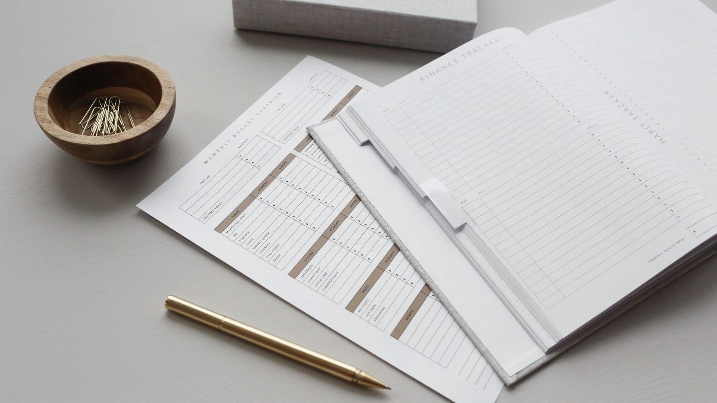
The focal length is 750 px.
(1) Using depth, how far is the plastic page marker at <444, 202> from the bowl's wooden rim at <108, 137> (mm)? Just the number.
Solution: 208
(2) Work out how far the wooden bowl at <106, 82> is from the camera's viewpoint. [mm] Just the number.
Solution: 495
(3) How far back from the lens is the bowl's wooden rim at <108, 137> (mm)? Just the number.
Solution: 448
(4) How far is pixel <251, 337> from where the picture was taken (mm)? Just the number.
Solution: 422
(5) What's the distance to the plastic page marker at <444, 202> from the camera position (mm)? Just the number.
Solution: 467
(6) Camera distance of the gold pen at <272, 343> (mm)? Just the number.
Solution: 420
